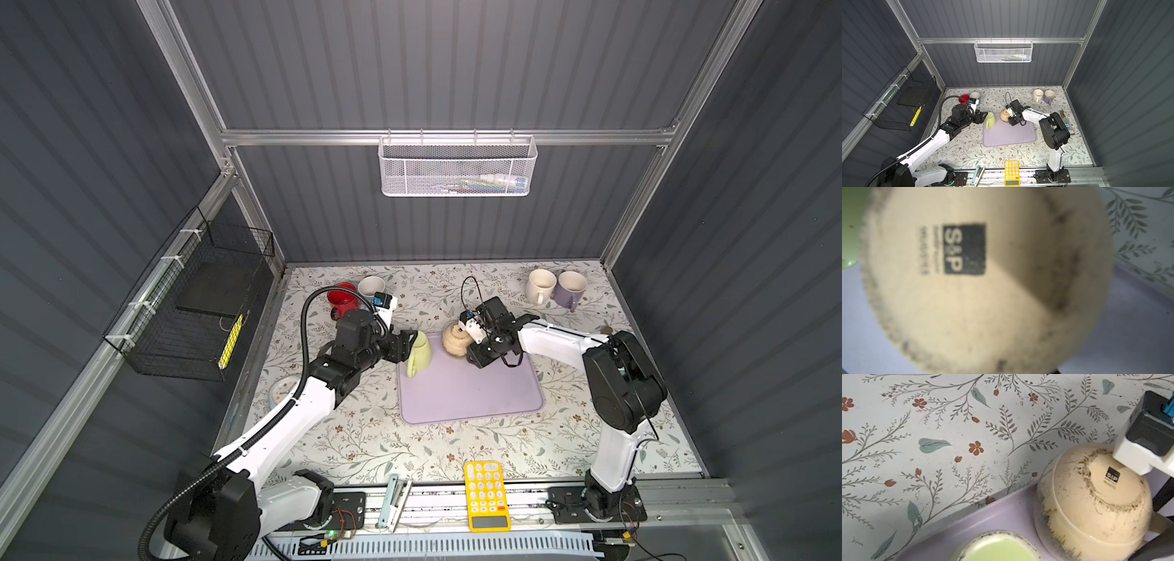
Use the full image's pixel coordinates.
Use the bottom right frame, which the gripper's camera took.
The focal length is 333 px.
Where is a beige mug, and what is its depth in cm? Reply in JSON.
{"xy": [1087, 511], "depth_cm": 25.3}
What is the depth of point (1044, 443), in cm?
38.7
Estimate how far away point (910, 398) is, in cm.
37.4
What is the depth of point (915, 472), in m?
0.328
